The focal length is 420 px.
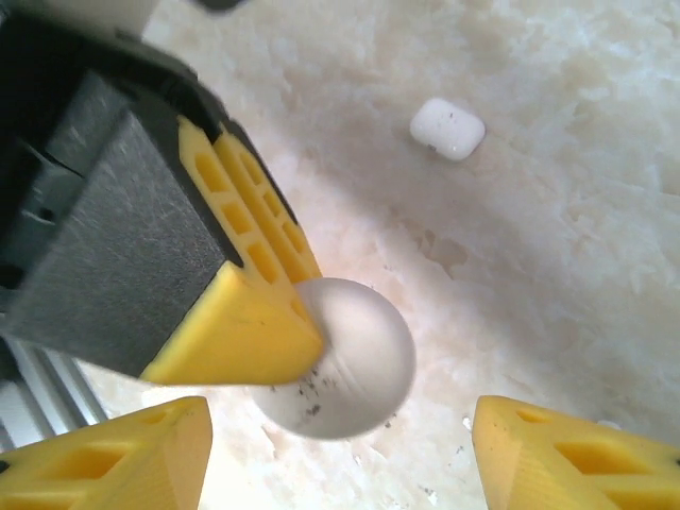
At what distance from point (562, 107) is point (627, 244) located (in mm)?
134

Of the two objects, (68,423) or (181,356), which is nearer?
(181,356)

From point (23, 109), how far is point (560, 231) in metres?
0.346

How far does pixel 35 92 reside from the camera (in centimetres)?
7.9

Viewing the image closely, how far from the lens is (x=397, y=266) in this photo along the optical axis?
335 mm

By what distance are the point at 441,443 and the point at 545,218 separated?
0.634ft

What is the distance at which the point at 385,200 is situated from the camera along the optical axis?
1.168ft

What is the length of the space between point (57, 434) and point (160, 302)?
0.323 metres

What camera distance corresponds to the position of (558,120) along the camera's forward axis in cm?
36.4

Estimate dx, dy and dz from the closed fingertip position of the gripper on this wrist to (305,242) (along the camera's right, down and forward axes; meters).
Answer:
(-0.012, -0.041, 0.044)

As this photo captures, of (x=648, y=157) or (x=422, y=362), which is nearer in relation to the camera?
(x=422, y=362)

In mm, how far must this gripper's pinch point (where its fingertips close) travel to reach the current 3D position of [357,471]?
226

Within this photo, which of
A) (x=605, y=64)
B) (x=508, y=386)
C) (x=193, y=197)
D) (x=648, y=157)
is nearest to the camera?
(x=193, y=197)

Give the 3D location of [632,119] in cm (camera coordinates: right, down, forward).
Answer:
(25.3, -12.1, 35.7)

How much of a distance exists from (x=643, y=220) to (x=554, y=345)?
12.8cm

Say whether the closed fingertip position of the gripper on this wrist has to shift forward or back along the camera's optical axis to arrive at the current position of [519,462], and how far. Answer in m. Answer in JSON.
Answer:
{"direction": "back", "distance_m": 0.022}

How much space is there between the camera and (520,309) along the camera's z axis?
0.314m

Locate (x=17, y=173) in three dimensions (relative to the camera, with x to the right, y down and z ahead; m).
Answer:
(-0.067, -0.018, 0.086)

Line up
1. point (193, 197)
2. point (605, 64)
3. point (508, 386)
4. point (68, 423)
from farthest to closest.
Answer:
point (605, 64) → point (68, 423) → point (508, 386) → point (193, 197)

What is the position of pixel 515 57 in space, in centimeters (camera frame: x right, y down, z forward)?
(16.6, -19.0, 39.1)

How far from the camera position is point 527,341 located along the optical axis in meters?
0.306

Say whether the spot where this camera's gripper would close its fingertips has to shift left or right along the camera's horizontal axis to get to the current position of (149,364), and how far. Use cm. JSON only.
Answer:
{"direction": "left", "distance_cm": 4.1}

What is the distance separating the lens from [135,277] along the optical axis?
3.31 inches

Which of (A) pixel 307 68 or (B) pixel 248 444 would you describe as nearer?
(B) pixel 248 444

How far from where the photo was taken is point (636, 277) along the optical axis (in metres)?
0.313

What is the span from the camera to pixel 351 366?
10.6 centimetres

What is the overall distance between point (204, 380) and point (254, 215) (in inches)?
1.87
